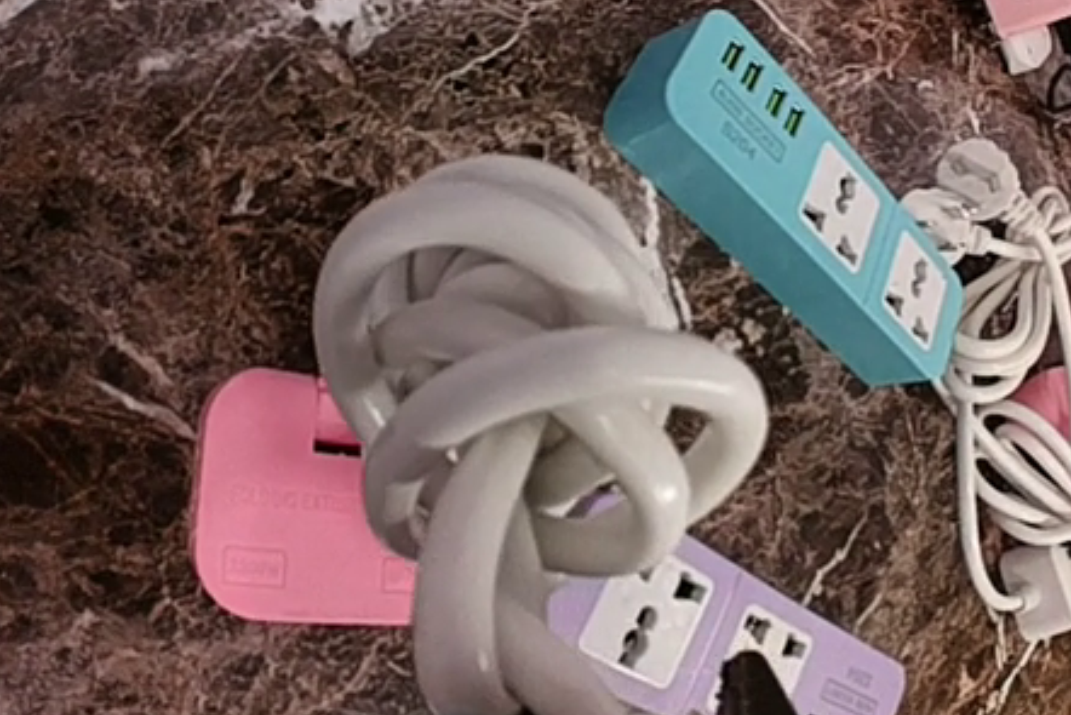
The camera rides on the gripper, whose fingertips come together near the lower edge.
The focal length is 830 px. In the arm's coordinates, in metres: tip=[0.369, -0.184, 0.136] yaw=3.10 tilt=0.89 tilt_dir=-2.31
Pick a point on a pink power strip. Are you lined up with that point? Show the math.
Pink power strip: at (287, 551)
Spot straight below the gripper: (366, 573)
Error right in the picture ≈ -0.018 m
Error up in the picture ≈ 0.005 m
Picture right, in the arm's axes = (cos(yaw), sin(yaw)) = (cos(3.10), sin(3.10)) = (-0.999, 0.042)
Picture up, in the arm's axes = (-sin(yaw), cos(yaw)) = (-0.042, -0.999)
Move = error right · picture right + error up · picture up = -0.018 · (-0.999, 0.042) + 0.005 · (-0.042, -0.999) = (0.018, -0.006) m
Target = tip + move = (0.369, -0.184) + (0.018, -0.006) = (0.387, -0.190) m
Length of the move = √(0.018² + (-0.006)²) = 0.019 m
Lined up (within 0.02 m)? 0.019 < 0.02, so yes
